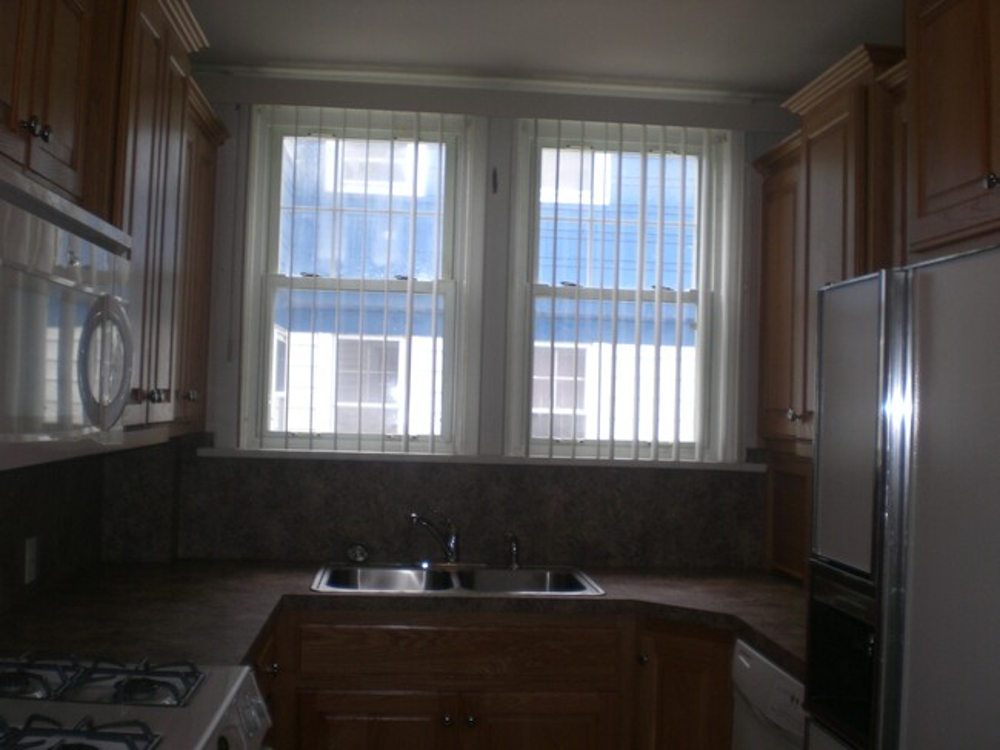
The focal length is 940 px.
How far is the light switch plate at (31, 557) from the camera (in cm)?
246.7
